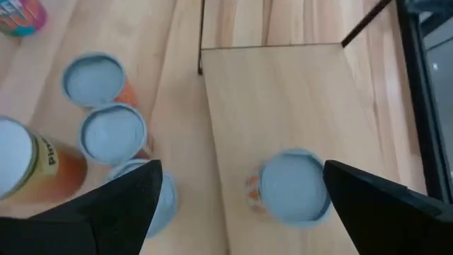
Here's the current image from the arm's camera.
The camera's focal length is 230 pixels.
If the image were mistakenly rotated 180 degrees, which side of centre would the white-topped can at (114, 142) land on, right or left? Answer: Right.
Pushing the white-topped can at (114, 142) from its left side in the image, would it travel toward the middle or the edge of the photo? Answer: The middle.
